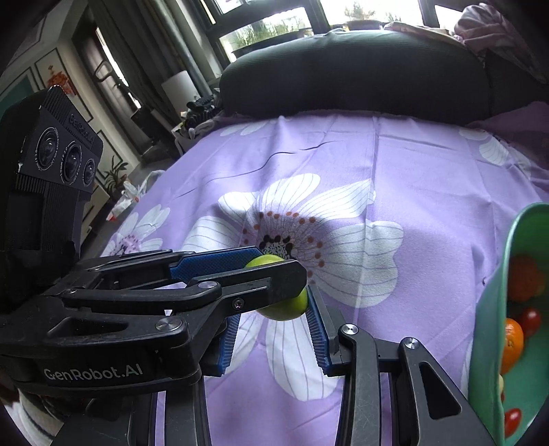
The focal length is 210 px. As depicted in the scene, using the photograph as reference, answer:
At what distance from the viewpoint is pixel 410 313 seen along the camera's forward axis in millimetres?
114

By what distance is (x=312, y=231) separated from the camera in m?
0.187

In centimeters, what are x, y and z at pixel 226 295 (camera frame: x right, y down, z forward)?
(-1.7, 2.1, 7.2)

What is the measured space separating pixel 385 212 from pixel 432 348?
120mm

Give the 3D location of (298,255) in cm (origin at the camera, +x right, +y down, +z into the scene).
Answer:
(2.2, 1.8, 19.1)

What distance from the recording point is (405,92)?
301 millimetres

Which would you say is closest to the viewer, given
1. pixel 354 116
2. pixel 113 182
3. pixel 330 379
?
pixel 330 379

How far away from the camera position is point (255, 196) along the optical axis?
267mm

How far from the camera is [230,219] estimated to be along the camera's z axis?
9.22 inches

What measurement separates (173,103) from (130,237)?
0.964 metres

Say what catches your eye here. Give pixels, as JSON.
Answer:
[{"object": "bowl", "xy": [490, 343]}]

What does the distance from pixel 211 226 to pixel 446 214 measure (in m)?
0.265

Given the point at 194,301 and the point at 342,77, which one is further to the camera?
the point at 342,77

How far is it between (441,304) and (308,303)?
3.76 inches

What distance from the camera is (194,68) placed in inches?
33.24

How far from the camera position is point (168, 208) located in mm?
350

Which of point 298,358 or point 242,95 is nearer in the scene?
point 298,358

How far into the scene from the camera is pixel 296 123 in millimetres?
402
